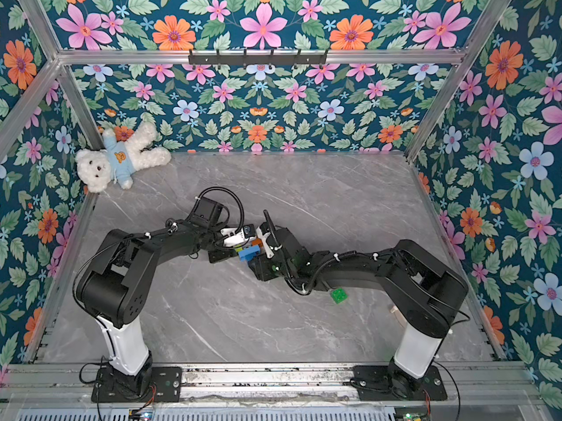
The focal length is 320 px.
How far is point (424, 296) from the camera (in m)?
0.48
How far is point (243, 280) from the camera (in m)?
0.92
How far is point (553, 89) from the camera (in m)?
0.71
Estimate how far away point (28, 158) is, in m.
0.87
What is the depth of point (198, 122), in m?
1.16
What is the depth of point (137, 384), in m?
0.66
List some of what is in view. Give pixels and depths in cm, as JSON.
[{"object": "white teddy bear blue shirt", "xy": [116, 163], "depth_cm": 109.6}, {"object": "black hook rail", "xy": [299, 58], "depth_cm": 93.0}]
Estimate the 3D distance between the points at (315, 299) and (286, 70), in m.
0.68
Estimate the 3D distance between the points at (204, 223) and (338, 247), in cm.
45.5
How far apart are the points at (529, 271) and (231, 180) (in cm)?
84.0
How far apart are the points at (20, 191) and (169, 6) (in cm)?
61.7
